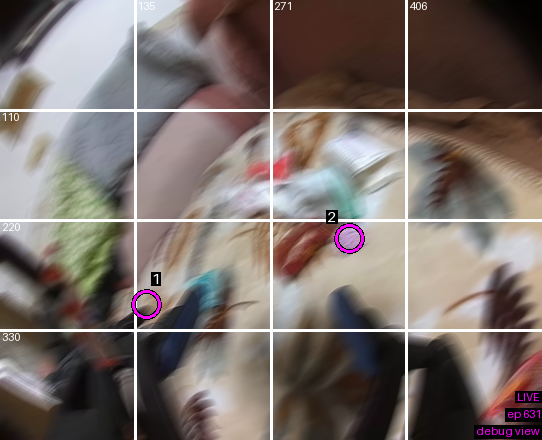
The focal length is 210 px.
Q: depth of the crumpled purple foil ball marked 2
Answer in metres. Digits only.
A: 0.190
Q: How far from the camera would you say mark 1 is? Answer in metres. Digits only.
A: 0.458
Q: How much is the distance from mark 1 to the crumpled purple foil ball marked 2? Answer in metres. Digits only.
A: 0.512
